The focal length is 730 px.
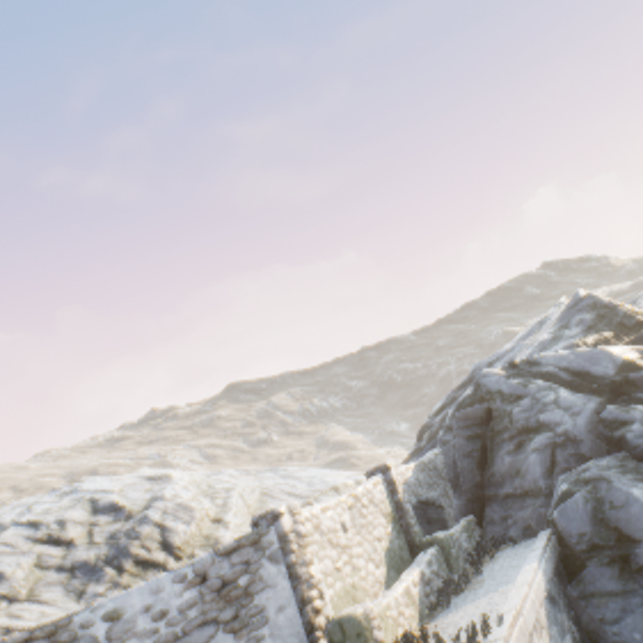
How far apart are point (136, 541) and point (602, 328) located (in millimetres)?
17902

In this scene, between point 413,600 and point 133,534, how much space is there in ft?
28.2

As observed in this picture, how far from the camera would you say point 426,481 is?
22.7 m

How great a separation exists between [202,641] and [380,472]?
23.5 feet

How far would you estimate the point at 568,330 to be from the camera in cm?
2744

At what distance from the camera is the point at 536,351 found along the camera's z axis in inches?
1049

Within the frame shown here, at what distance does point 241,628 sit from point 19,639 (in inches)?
129

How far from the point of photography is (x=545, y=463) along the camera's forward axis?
19.8 metres

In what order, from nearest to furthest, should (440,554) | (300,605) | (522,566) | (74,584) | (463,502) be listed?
(300,605), (522,566), (440,554), (74,584), (463,502)

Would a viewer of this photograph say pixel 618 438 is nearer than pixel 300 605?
No

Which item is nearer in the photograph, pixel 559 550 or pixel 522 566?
pixel 522 566

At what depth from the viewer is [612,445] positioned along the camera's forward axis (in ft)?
63.7

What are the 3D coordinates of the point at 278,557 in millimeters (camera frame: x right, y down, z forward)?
(-573, 4018, 14059)

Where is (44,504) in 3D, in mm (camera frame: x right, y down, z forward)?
(-8279, 5462, 26423)

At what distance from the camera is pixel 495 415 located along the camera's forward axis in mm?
22488

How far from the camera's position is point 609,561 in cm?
1742

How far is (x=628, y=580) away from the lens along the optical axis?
1709cm

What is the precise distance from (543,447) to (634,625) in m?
4.88

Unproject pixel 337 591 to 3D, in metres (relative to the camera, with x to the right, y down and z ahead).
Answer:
(0.50, 5.05, 15.21)

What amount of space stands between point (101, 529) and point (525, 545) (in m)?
11.5

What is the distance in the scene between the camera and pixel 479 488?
22.6 m

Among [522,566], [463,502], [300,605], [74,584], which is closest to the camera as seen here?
[300,605]

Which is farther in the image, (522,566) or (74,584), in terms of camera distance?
(74,584)
